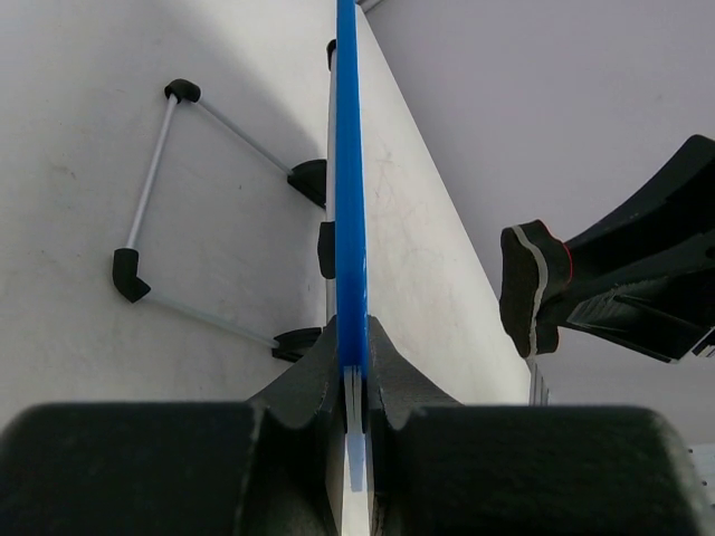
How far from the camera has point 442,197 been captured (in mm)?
724

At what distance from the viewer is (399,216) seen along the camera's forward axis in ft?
1.756

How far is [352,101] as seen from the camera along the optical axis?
0.114 metres

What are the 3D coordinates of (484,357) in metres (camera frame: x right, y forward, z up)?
(0.173, 0.616, -0.117)

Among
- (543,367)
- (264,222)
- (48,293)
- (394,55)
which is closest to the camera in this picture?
(48,293)

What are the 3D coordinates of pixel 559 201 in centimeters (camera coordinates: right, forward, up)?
(33.4, 73.6, 12.4)

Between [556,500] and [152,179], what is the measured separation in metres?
0.258

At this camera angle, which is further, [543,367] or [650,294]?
[543,367]

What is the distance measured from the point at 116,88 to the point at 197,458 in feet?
0.893

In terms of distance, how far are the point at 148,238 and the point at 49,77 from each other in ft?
0.291

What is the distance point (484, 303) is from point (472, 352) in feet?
0.490

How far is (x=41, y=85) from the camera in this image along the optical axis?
0.207m

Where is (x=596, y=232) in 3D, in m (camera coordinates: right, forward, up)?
(0.131, 0.243, 0.024)

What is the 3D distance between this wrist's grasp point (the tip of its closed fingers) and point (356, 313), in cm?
4.8

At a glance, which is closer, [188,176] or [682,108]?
[188,176]

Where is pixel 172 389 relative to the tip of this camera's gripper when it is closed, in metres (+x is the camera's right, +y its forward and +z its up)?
(-0.089, 0.060, -0.038)

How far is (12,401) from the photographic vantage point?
0.514 feet

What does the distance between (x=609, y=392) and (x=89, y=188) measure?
87.8 cm

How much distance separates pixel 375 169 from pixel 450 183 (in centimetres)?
30.7

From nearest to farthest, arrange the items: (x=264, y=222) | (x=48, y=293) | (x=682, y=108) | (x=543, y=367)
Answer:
(x=48, y=293) < (x=264, y=222) < (x=682, y=108) < (x=543, y=367)

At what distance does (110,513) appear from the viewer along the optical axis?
0.029 m

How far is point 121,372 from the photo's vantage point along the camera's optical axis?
19.2 cm

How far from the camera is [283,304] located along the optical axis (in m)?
0.298

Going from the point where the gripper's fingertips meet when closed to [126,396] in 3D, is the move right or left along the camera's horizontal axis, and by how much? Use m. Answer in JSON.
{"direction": "left", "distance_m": 0.101}

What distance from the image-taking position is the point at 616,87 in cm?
65.9

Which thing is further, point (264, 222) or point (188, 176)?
point (264, 222)

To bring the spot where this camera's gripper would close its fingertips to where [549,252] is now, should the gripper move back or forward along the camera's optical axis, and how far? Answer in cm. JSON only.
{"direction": "forward", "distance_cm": 6.0}
